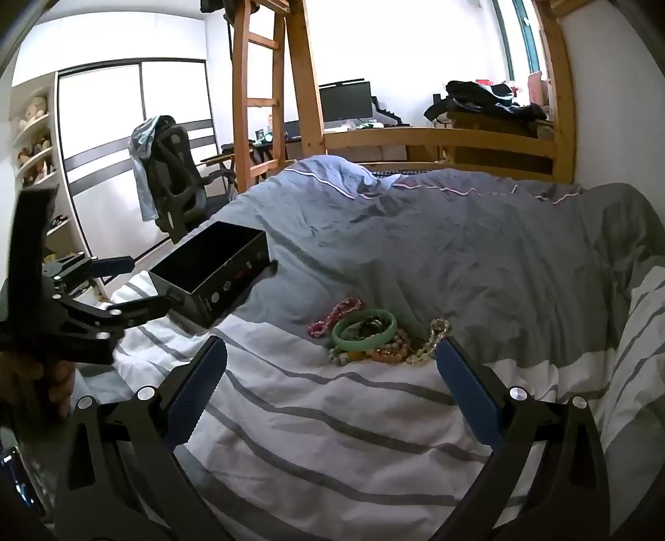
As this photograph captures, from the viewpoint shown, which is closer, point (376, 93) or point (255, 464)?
point (255, 464)

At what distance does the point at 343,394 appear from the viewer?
0.206m

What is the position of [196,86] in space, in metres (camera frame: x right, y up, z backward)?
(-1.472, 1.971, -1.953)

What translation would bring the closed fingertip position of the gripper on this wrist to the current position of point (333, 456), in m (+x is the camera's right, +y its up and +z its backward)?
(-0.001, -0.104, -0.027)

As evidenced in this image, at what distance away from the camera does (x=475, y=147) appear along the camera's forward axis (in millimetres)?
810

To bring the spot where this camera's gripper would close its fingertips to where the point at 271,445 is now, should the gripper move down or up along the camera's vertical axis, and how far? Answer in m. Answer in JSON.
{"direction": "down", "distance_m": 0.103}

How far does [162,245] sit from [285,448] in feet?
7.959

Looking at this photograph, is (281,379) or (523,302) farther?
(523,302)

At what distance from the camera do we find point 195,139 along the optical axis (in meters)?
2.182

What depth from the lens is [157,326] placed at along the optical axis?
0.314m

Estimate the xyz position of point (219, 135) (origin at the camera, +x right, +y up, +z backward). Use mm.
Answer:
(-1289, 1515, -2416)

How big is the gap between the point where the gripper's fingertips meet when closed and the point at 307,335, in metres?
0.172

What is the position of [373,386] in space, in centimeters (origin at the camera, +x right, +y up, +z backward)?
(3.6, -10.6, -21.4)

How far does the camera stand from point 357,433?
0.176 meters

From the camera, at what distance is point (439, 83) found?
1.538 metres

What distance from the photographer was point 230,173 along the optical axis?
63.81 inches

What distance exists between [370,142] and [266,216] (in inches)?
24.83

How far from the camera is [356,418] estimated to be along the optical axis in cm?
18.6

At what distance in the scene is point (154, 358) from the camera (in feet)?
0.860

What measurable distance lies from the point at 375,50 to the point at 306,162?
176.9 centimetres

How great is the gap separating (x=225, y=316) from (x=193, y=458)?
21.7 centimetres

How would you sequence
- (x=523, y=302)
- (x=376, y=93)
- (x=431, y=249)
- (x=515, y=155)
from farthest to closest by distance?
(x=376, y=93)
(x=515, y=155)
(x=431, y=249)
(x=523, y=302)

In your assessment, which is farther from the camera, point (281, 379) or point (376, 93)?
point (376, 93)

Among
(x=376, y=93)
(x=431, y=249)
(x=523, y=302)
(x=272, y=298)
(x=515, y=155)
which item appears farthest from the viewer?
(x=376, y=93)

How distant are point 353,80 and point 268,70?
2.991 feet

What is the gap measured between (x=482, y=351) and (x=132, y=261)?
381mm

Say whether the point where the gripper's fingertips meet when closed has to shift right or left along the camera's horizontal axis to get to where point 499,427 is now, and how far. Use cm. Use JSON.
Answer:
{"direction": "right", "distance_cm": 4.7}
